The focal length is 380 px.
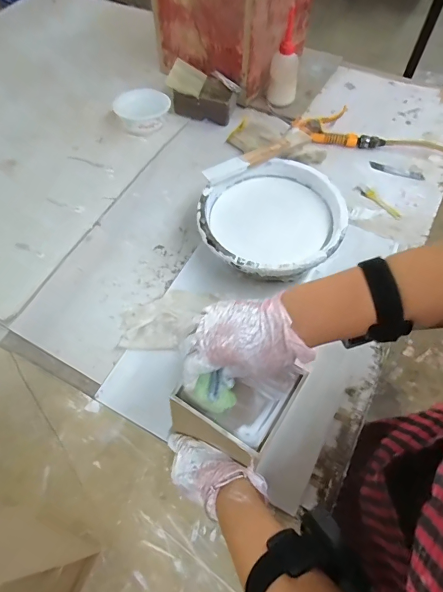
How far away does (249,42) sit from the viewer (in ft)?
2.401

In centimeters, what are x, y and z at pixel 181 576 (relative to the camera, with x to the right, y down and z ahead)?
(-4.5, 31.2, 42.3)

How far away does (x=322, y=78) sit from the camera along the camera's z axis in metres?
0.898

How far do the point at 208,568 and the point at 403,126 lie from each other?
0.885 m

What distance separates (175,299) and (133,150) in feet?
1.199

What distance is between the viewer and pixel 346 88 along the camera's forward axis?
887 millimetres

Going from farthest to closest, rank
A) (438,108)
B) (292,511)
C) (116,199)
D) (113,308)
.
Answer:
(438,108)
(116,199)
(113,308)
(292,511)

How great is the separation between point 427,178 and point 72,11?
3.476 feet

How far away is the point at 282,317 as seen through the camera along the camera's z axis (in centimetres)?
33.7

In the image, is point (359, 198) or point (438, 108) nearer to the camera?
point (359, 198)

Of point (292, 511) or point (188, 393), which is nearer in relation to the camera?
point (188, 393)

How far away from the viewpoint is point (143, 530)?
446 mm

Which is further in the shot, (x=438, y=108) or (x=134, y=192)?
(x=438, y=108)

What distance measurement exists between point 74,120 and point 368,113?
63.9 cm

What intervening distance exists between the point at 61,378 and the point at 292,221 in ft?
1.427

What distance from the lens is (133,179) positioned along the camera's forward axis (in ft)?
2.378

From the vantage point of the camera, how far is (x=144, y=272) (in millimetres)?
630

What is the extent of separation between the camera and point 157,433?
1.634 ft

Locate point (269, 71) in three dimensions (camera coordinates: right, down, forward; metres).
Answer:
(0.103, -0.485, 0.819)

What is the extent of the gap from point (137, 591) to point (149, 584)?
0.047ft

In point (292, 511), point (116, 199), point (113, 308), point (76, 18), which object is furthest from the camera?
point (76, 18)

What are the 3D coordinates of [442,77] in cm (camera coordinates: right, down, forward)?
(117.5, -115.6, 201.4)

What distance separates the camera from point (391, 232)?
662 millimetres
